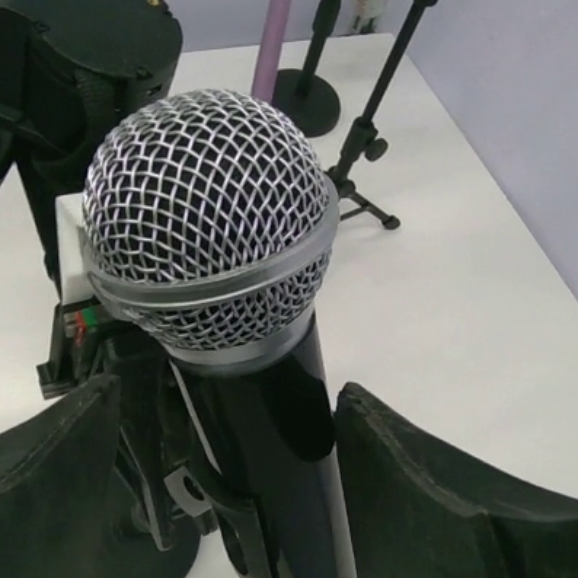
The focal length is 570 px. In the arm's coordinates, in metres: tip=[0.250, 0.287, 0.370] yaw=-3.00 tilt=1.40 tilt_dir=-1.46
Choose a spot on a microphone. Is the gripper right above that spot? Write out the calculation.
Microphone: pixel (211, 220)
Where the gripper would land: (179, 501)
Offset right in the picture ≈ -0.011 m (as if seen from straight overhead; perspective puts the point's pixel right of the landing spot)
Offset up in the picture ≈ 0.016 m
Picture right, in the arm's axes = (cos(yaw), sin(yaw)) = (cos(-3.00), sin(-3.00)) = (-0.990, -0.141)
Picture up, in the arm's axes = (-sin(yaw), cos(yaw)) = (0.141, -0.990)
Move = offset right × picture right + offset up × picture up = -0.011 × (-0.990, -0.141) + 0.016 × (0.141, -0.990) = (0.013, -0.014) m
Target = tip + move = (0.250, 0.287) + (0.013, -0.014) = (0.263, 0.273) m
Length of the move = √(0.013² + (-0.014)²) = 0.019 m
Lined up (within 0.02 m)? 0.019 < 0.02, so yes
